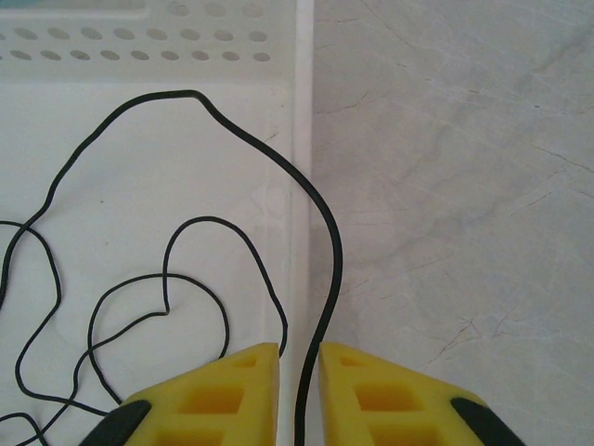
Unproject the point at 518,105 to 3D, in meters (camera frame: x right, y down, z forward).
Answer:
(0.119, -0.063, 0.190)

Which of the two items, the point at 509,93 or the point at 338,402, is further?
the point at 509,93

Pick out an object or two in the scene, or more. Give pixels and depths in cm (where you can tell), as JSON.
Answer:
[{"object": "white basket", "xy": [111, 42], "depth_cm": 15.9}, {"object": "black cable", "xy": [336, 265]}]

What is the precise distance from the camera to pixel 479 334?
183mm

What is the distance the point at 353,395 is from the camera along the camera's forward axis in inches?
2.59

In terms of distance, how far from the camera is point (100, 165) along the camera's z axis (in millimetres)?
191

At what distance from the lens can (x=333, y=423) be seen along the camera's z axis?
0.06m

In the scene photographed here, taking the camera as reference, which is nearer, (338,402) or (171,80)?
(338,402)

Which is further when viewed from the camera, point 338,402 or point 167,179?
point 167,179

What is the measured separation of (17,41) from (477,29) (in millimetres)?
225

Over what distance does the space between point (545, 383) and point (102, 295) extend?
22.9cm

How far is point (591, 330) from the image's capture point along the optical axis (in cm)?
18.2

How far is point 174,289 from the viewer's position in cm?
18.6

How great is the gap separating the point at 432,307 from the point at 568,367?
7.4cm

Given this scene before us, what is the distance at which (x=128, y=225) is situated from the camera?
0.19 meters

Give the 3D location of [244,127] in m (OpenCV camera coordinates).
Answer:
(-0.025, -0.051, 0.192)

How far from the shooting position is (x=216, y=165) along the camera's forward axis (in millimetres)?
189

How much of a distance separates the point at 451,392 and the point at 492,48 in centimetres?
19.4
